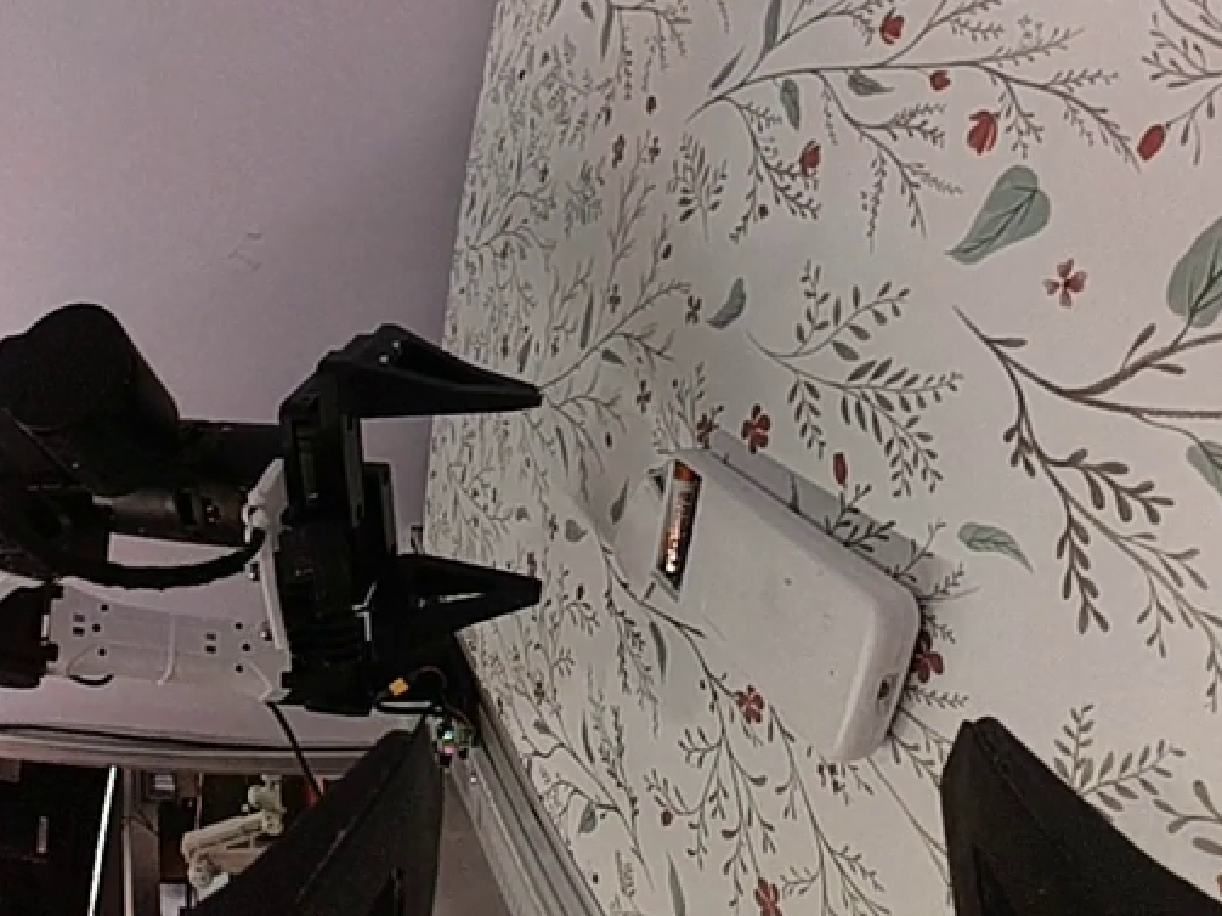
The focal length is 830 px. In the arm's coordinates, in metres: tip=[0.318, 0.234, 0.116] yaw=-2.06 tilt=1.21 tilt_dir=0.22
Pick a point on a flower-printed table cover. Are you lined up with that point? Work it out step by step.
Flower-printed table cover: pixel (963, 132)
Going straight down, the gripper lands at: (1139, 683)
Error right in the image ≈ -0.021 m
Error up in the image ≈ 0.140 m
Image right, in the arm's axes = (cos(yaw), sin(yaw)) = (cos(-2.06), sin(-2.06)) = (-0.470, -0.883)
Image up, in the arm's axes = (-sin(yaw), cos(yaw)) = (0.883, -0.470)
Move = error right · image right + error up · image up = -0.021 · (-0.470, -0.883) + 0.140 · (0.883, -0.470) = (0.133, -0.047) m
Goal = tip + move = (0.318, 0.234) + (0.133, -0.047) = (0.451, 0.187) m
Distance to move = √(0.133² + (-0.047)²) = 0.141 m
Lined up (within 0.02 m)? 0.141 ≥ 0.02, so no
